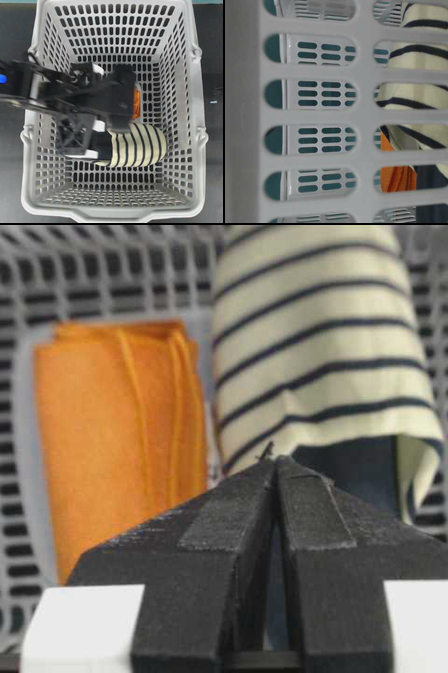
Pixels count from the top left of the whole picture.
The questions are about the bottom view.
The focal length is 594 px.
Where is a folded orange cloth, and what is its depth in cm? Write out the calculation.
Location: (112, 429)
Endpoints: (43, 456), (206, 434)
Apparent size = √((206 − 43)² + (456 − 434)²) = 164 px
Physical size ≈ 8.2 cm
Depth = focal length × physical size ÷ apparent size = 594 × 8.2 ÷ 164 = 29.7 cm
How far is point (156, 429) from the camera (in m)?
0.300
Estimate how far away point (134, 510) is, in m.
0.296
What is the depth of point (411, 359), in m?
0.263
